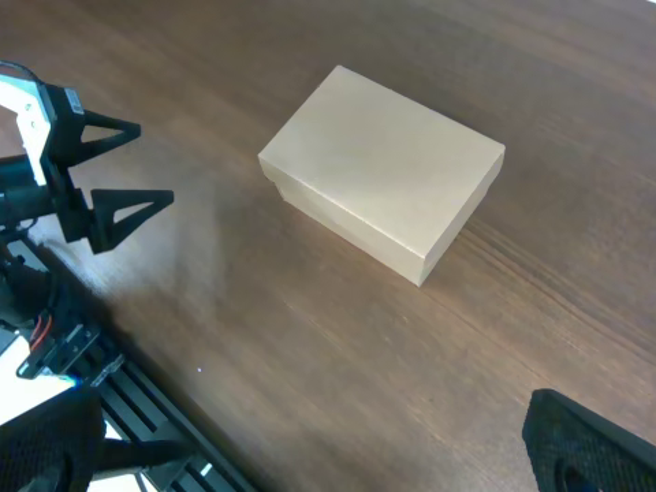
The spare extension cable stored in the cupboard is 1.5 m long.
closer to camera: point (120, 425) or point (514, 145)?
point (120, 425)
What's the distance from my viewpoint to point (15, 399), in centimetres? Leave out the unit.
49.5
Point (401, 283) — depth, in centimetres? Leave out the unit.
48.4
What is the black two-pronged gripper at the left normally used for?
Gripping and picking up objects
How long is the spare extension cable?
The spare extension cable is 1.5 m long.
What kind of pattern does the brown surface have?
Wood grain
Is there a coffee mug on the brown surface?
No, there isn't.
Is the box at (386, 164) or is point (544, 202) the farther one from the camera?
point (544, 202)
